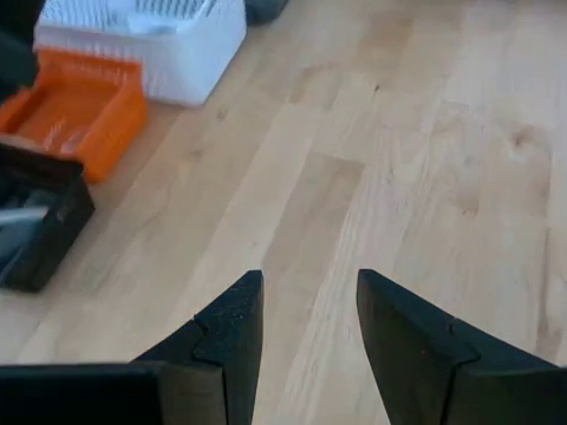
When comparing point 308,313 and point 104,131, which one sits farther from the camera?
point 104,131

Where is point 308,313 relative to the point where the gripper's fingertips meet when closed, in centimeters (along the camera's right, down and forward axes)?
(1.1, 5.0, 15.6)

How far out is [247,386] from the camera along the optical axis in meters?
0.079

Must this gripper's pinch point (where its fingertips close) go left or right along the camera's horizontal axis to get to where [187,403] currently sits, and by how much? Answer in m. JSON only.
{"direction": "left", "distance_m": 0.018}

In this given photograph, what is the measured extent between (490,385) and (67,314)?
0.996 ft

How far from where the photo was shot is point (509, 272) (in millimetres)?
267

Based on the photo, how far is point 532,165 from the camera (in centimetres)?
30.9

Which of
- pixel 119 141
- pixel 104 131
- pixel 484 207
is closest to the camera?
pixel 484 207

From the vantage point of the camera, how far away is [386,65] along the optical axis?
1.267ft

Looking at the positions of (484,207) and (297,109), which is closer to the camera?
(484,207)

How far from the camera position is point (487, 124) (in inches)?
13.20

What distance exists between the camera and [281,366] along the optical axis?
0.817 ft

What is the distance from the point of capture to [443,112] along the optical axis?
0.347 meters

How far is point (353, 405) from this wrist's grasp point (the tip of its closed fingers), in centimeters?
16.2

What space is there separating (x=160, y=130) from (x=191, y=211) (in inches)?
4.15

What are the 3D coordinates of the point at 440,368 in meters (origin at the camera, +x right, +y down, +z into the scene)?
(0.026, 0.026, 0.064)

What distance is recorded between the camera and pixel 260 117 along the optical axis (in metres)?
0.367

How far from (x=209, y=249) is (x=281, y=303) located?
0.237 feet

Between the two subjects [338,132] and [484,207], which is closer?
[484,207]

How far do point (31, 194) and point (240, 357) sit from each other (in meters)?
0.357

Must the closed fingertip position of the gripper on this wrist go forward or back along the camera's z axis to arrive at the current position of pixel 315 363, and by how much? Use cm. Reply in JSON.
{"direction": "forward", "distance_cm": 13.8}

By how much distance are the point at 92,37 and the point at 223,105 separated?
0.420 ft

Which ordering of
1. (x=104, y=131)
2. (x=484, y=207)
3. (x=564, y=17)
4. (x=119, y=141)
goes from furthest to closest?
1. (x=564, y=17)
2. (x=119, y=141)
3. (x=104, y=131)
4. (x=484, y=207)

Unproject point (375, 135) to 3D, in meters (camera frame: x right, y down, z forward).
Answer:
(0.081, -0.068, 0.342)

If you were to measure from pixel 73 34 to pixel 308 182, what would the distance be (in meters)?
0.247

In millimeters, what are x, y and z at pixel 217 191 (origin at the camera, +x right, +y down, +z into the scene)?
(-56, -18, 326)

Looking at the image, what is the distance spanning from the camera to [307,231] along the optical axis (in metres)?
0.298
